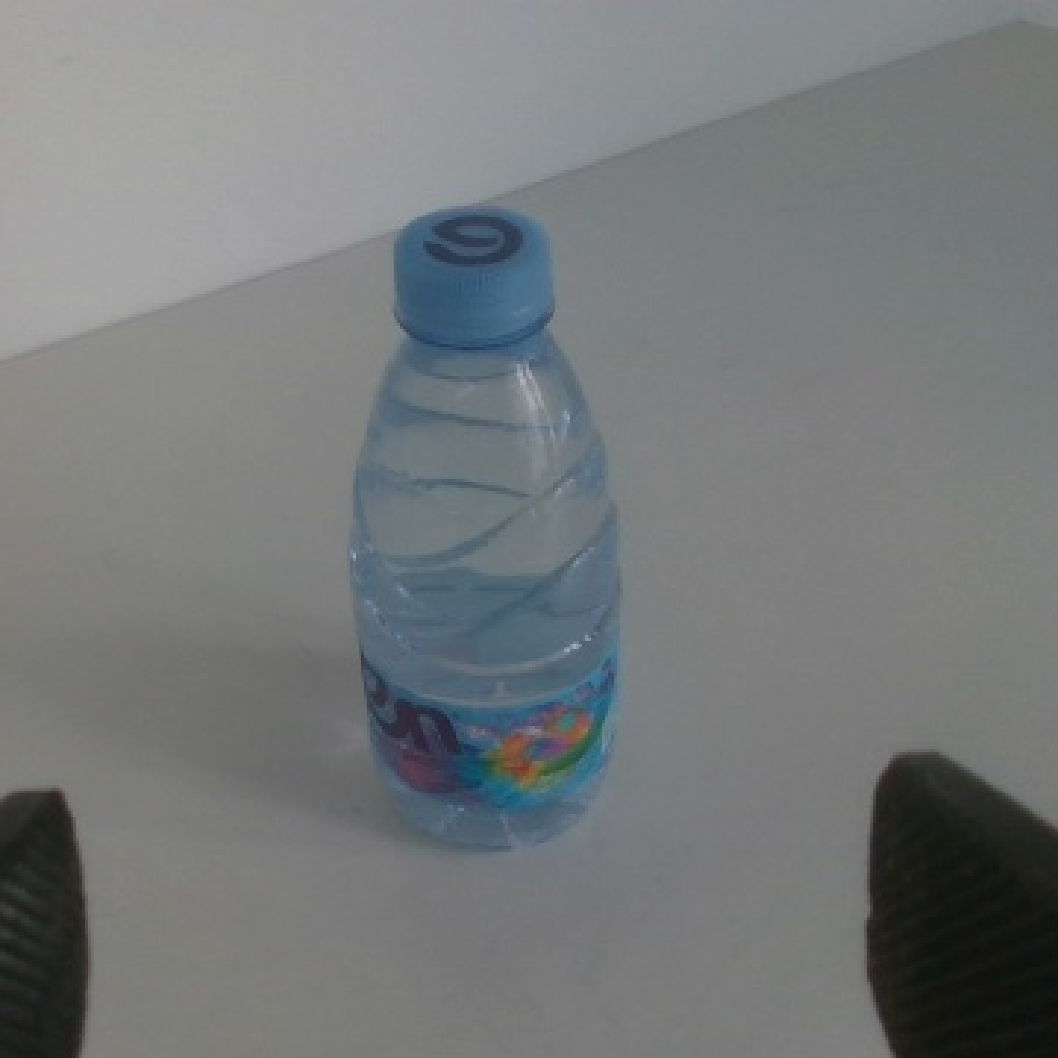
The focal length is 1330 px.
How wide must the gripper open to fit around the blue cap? Something like 0.031 m.
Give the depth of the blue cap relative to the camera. 0.258 m.
